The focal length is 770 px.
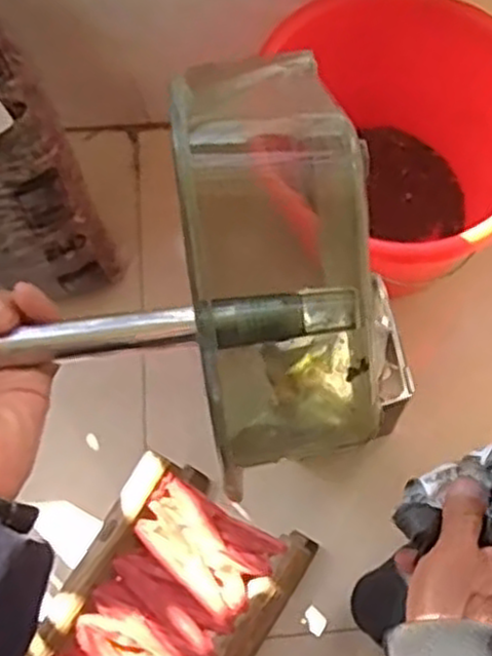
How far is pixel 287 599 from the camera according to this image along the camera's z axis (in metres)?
0.82

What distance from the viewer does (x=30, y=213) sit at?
0.81 metres

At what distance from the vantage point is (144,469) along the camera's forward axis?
694 mm

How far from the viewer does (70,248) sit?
2.839 ft

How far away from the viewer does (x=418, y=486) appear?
464 mm

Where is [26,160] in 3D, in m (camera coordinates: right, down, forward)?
(-0.199, -0.153, 0.778)

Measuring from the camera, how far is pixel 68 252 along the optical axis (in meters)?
0.87

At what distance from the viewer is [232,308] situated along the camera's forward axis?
0.41 m

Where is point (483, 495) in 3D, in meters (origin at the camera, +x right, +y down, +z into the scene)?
(0.145, 0.102, 0.447)

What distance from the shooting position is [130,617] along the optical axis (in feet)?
2.20

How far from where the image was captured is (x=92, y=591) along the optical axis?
0.67 meters
